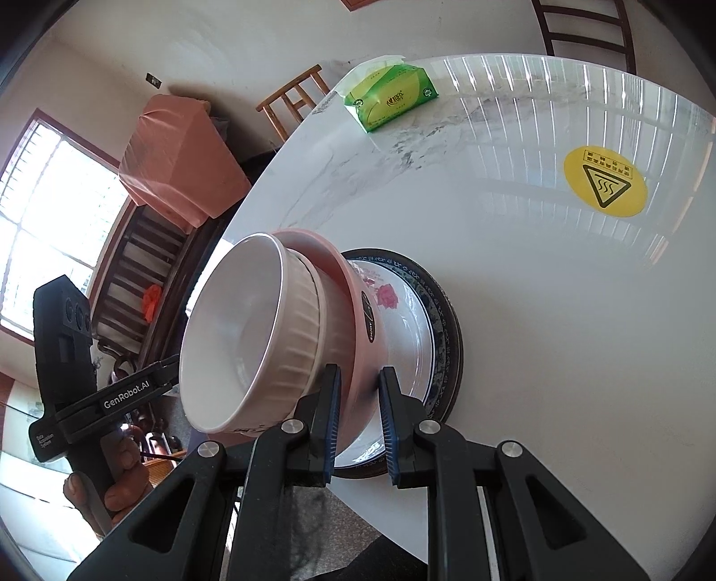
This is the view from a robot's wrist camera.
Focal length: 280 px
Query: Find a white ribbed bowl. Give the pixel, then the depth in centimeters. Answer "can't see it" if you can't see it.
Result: x=251, y=335, 18.1 centimeters
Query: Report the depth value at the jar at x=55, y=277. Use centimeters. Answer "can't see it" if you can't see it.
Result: can't see it
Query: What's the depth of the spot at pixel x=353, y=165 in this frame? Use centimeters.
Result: Close to 35.6 centimeters.
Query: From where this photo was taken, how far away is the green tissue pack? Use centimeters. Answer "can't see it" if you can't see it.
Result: Depth: 31.4 centimeters.
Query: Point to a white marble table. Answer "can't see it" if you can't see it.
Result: x=537, y=313
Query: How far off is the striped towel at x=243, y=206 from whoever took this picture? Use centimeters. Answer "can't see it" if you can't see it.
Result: can't see it
